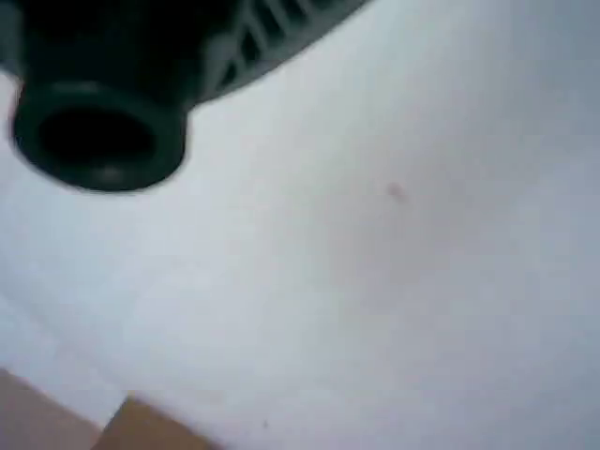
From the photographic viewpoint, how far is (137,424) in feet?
0.873

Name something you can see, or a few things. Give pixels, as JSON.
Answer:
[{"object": "sleeve", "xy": [98, 142]}]

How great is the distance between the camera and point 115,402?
0.881 feet

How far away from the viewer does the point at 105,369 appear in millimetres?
275

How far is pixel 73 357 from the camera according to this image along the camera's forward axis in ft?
0.898

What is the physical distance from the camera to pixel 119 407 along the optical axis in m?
0.268
